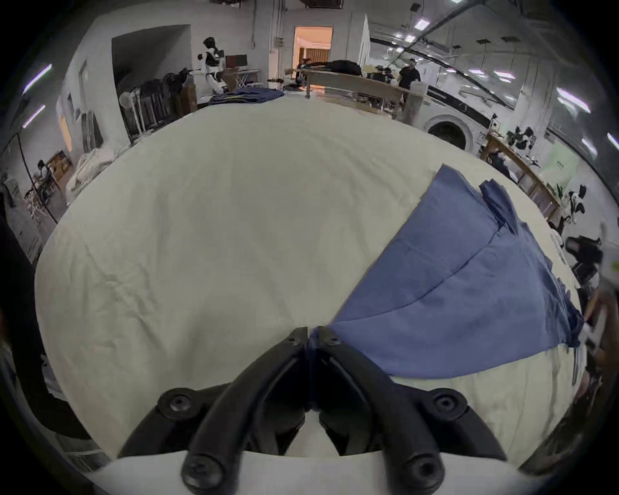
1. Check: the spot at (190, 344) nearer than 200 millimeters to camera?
Yes
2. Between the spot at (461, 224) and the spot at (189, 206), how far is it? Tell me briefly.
Best guess: 367 millimeters.
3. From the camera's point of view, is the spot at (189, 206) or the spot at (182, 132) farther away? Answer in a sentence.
The spot at (182, 132) is further away.
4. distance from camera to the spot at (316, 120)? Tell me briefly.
Looks like 417 millimeters.
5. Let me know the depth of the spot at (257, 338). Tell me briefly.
Somewhere near 114 millimeters.
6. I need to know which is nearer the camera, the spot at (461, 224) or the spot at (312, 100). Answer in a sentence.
That's the spot at (461, 224).
